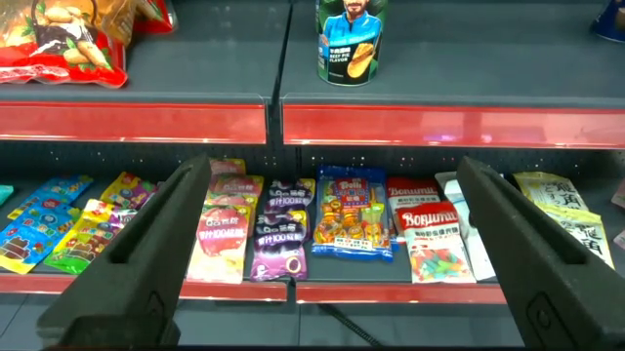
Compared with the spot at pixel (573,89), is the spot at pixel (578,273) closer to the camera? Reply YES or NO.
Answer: YES
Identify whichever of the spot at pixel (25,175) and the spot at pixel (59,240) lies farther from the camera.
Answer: The spot at pixel (25,175)
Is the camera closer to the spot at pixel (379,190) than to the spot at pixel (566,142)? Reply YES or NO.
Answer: NO
